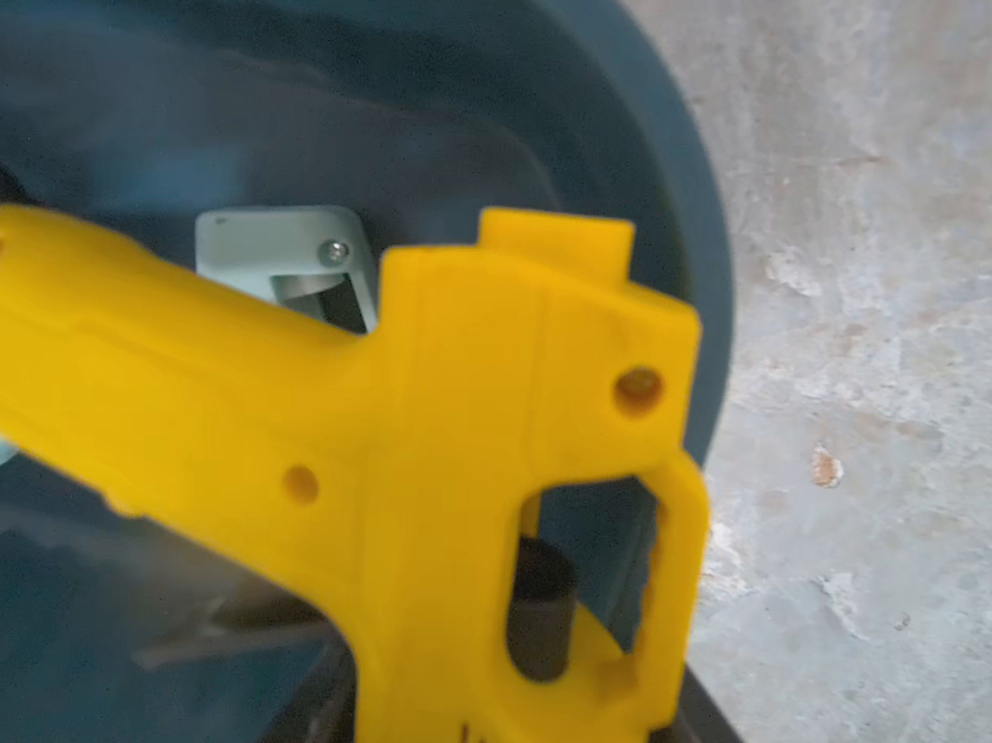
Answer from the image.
Q1. How far left or right should I steer the arm to line up with the yellow gun? Tell me briefly.
A1. Roughly 18 millimeters to the left for the yellow gun.

Q2. In the image seen by the wrist camera, must the arm shift upward or downward to aim at the yellow gun? Answer in a sentence.
A2. Nudge it up.

